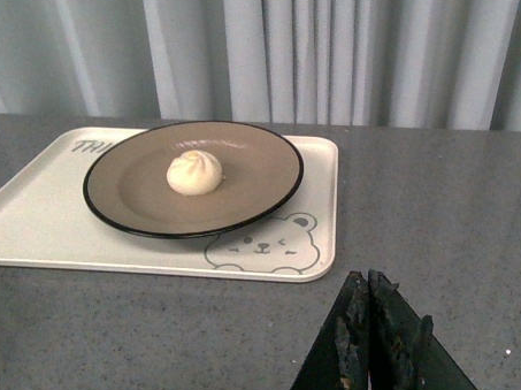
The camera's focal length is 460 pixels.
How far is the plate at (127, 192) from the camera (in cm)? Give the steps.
True size: about 22.0 cm
Edges: (84, 180), (300, 180)
Size in the image = 300 - 84 = 216 px
Depth = focal length * true size / size in the image = 460 * 22.0 / 216 = 46.9 cm
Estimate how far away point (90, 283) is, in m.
0.40
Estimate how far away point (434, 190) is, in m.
0.54
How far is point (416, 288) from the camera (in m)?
0.40
